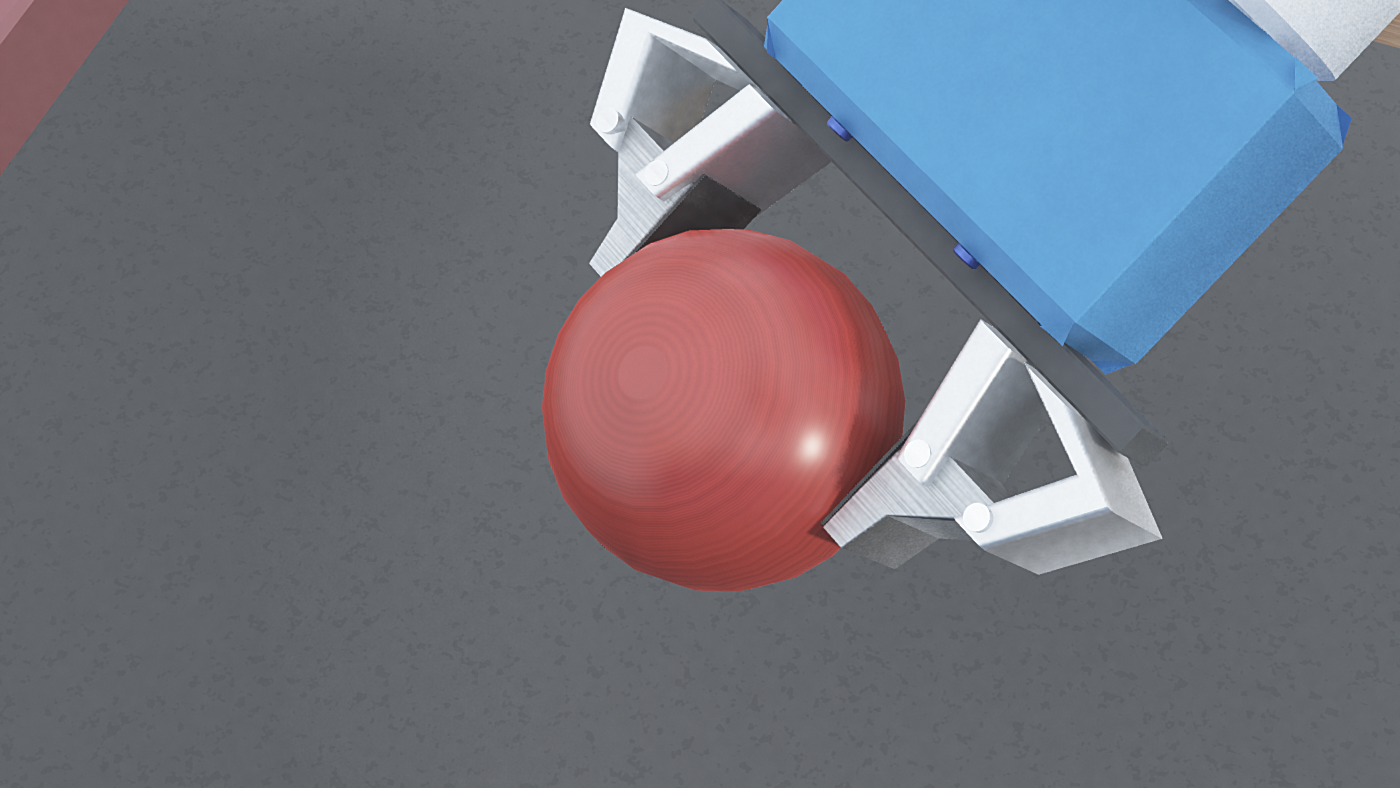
pixel (1035, 213) depth from viewpoint (centimetres) = 43
pixel (915, 438) depth value (centimetres) = 43
pixel (757, 224) camera depth (centimetres) = 61
pixel (910, 413) z distance from camera (centimetres) = 58
pixel (625, 35)-to-pixel (523, 56) depth gap (centimetres) = 17
measured depth of pixel (1165, 7) (centimetres) = 42
